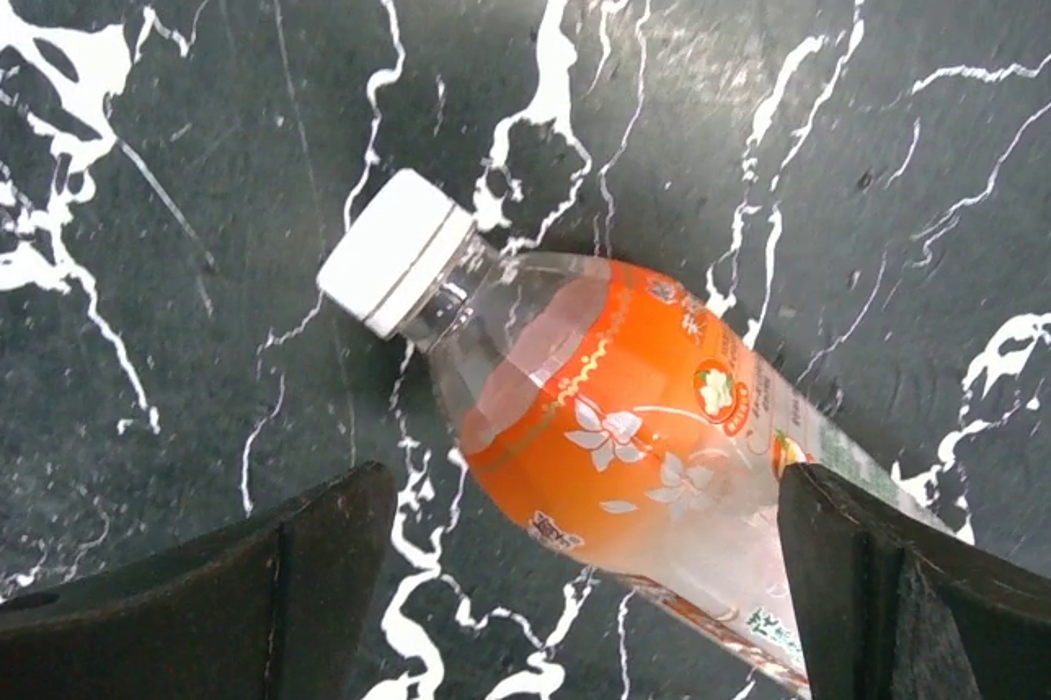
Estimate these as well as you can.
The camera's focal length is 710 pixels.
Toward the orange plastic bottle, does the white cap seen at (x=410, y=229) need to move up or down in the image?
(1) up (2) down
(2)
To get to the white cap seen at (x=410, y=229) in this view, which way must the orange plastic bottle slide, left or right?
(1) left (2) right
(1)
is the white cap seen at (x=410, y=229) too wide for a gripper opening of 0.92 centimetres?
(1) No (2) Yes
(2)
